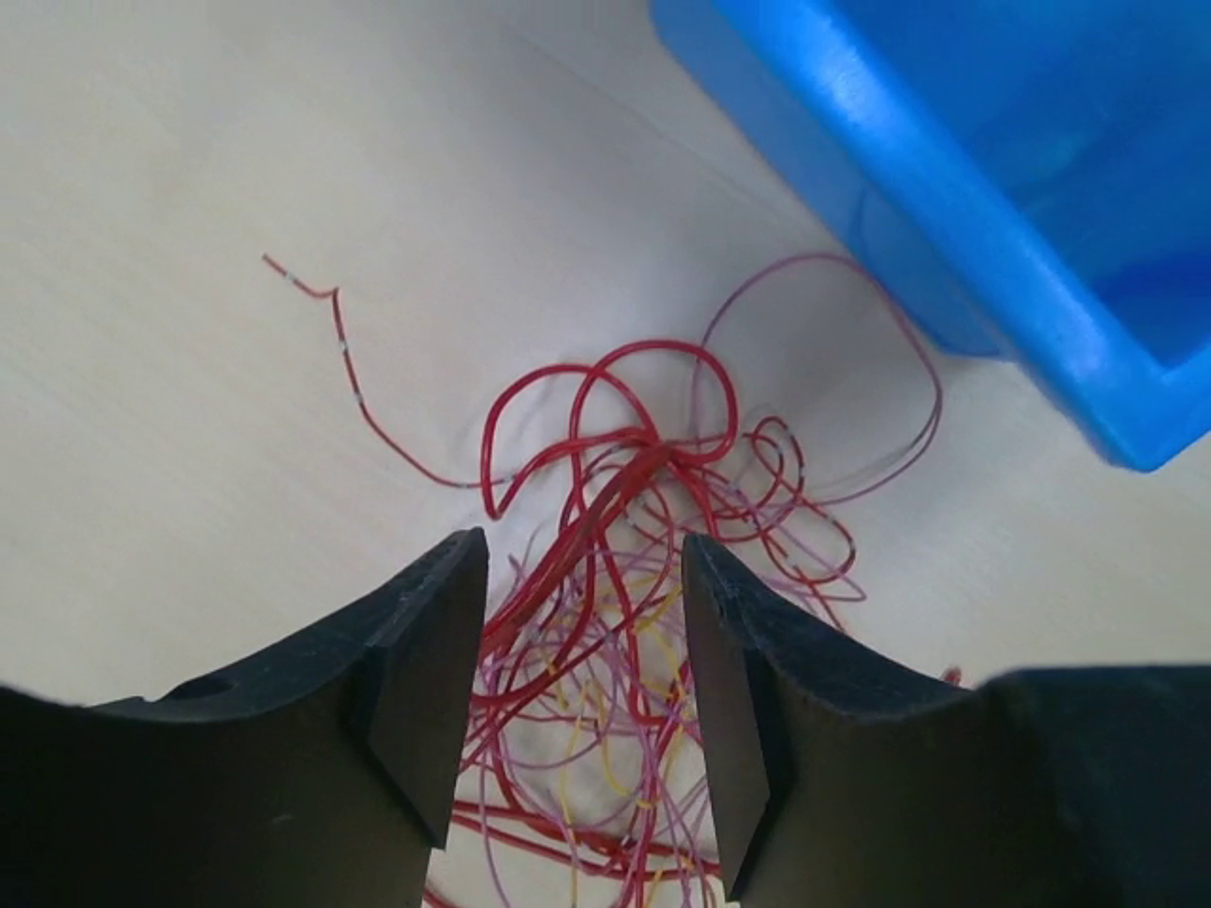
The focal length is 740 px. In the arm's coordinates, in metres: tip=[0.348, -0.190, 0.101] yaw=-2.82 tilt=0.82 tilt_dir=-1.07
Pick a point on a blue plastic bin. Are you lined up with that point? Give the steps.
Blue plastic bin: at (1007, 152)
Going straight down, the gripper lands at: (643, 495)
Offset right in the picture ≈ 0.101 m
Offset up in the picture ≈ 0.096 m
Picture right, in the arm's axes = (cos(yaw), sin(yaw)) = (cos(-2.82), sin(-2.82)) = (-0.949, -0.316)
Picture up, in the arm's axes = (-sin(yaw), cos(yaw)) = (0.316, -0.949)
Move = offset right · picture right + offset up · picture up = 0.101 · (-0.949, -0.316) + 0.096 · (0.316, -0.949) = (-0.066, -0.123) m
New position = tip + move = (0.348, -0.190) + (-0.066, -0.123) = (0.282, -0.313) m
Distance to move = √((-0.066)² + (-0.123)²) = 0.140 m
Lined up (within 0.02 m)? 0.140 ≥ 0.02, so no
